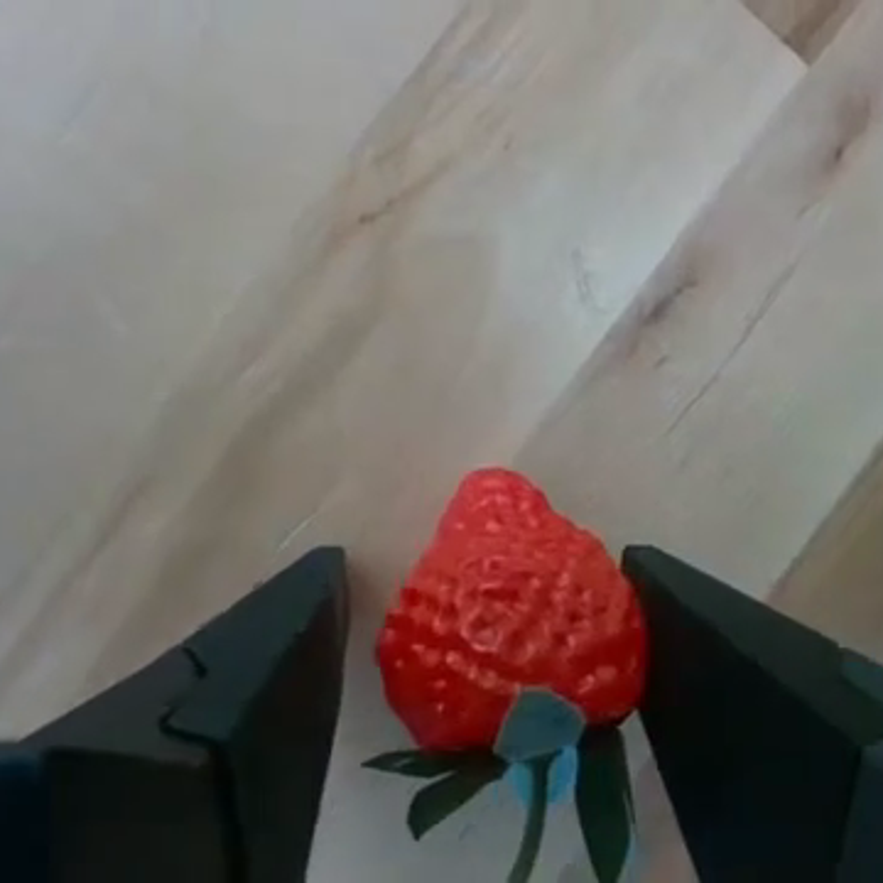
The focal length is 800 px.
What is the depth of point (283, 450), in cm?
11.1
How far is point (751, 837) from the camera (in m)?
0.07
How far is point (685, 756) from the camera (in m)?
0.09
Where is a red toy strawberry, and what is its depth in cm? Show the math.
Pixel: (513, 636)
Edge pixels: (379, 663), (640, 688)
Apparent size = sqrt((640 - 379)**2 + (688 - 663)**2) = 262 px
Physical size ~ 3.1 cm
Depth = focal length * physical size / apparent size = 800 * 3.1 / 262 = 9.5 cm
